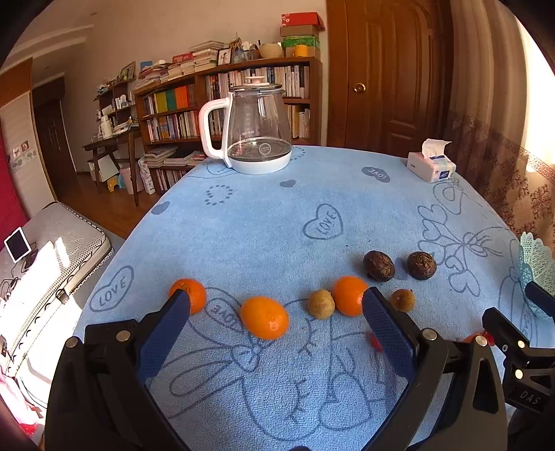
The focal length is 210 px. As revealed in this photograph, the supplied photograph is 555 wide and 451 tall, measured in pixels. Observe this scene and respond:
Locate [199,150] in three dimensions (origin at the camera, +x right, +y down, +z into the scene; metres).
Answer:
(-0.673, -0.694, 1.712)

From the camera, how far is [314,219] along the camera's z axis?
0.31 m

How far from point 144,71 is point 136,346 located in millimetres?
2091

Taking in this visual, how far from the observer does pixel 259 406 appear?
0.12 meters

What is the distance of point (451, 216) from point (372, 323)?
1.208ft

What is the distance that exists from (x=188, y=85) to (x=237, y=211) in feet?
5.11

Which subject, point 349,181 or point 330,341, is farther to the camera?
point 349,181

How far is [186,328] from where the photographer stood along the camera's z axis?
179 mm

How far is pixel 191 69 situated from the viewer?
3.588ft

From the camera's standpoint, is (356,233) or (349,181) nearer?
(356,233)

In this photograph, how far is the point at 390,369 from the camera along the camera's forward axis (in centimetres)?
13.9

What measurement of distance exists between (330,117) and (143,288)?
1417mm

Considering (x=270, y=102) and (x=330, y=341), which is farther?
(x=270, y=102)

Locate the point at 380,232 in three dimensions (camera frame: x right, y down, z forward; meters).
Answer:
(0.152, 0.005, 0.286)

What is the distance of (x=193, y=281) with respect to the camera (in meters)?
0.20

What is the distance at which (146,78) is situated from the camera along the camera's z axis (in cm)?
122.2

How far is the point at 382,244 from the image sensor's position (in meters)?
0.27

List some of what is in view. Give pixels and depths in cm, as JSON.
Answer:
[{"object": "brownish fruit", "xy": [320, 304], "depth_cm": 18.2}]
